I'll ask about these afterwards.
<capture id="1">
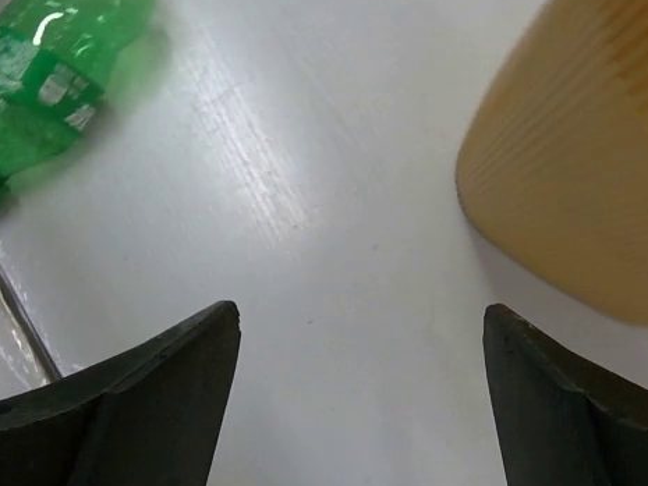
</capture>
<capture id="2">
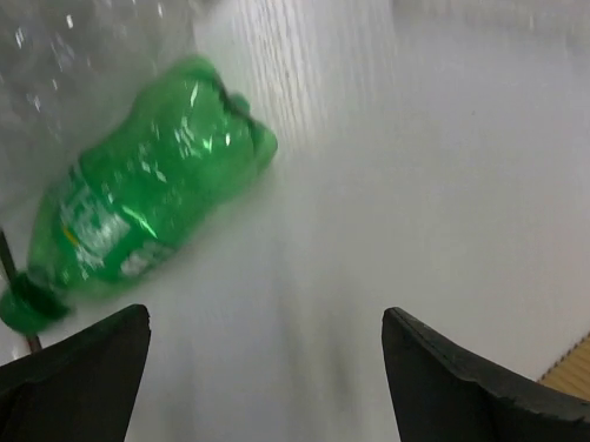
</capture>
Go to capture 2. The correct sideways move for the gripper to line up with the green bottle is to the left.
